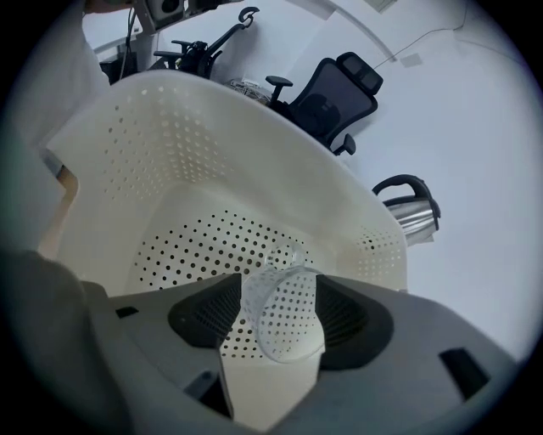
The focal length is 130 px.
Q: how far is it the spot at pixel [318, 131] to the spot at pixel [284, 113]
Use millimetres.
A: About 286 millimetres apart.
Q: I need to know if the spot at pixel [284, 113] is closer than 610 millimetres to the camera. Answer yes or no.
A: No.
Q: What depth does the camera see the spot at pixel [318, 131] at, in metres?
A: Roughly 0.83 metres.
